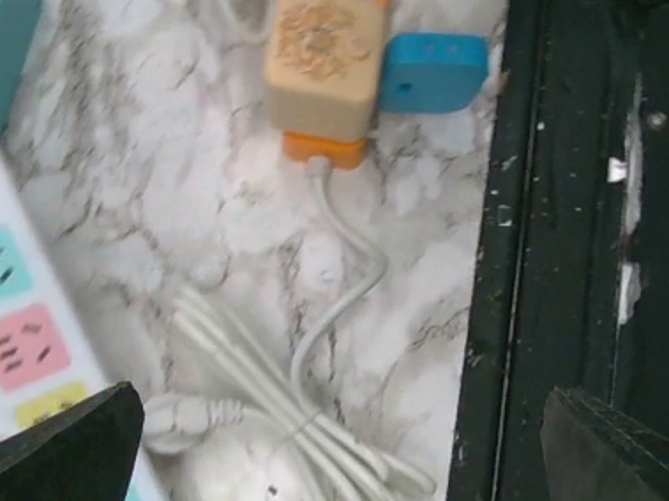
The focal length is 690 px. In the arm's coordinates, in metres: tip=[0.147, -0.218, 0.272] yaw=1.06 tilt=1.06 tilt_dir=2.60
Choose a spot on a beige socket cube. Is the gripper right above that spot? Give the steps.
Beige socket cube: pixel (327, 34)
Where the gripper would land: (342, 432)
Error right in the image: about -0.009 m
Error up in the image: about 0.191 m
Image right, in the arm's axes = (cos(yaw), sin(yaw)) = (cos(1.06), sin(1.06)) = (0.489, 0.872)
Image up, in the arm's axes = (-sin(yaw), cos(yaw)) = (-0.872, 0.489)
Move = error right * image right + error up * image up = -0.009 * (0.489, 0.872) + 0.191 * (-0.872, 0.489) = (-0.171, 0.086) m
Target = tip + move = (0.147, -0.218) + (-0.171, 0.086) = (-0.024, -0.132) m
Distance to move = sqrt((-0.171)^2 + 0.086^2) = 0.191 m
Lined up (within 0.02 m)? 0.191 >= 0.02, so no
